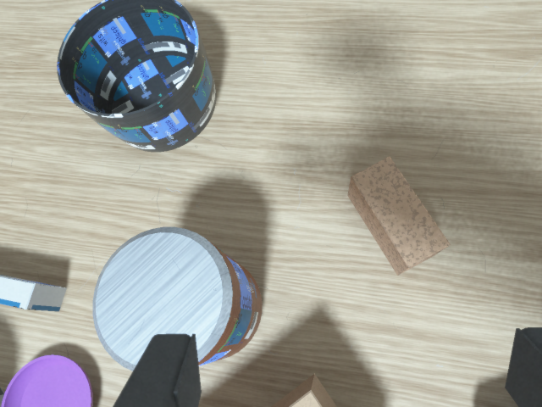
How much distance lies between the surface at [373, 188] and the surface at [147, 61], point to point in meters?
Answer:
Roughly 0.246 metres.
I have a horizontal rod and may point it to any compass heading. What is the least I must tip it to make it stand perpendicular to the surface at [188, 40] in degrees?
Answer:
Roughly 4°.
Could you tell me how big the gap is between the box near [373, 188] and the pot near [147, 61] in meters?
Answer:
Roughly 0.132 metres.
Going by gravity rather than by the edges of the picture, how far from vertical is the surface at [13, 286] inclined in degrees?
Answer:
Roughly 90°.
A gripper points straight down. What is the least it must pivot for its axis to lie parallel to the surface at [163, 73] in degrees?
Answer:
Roughly 90°.
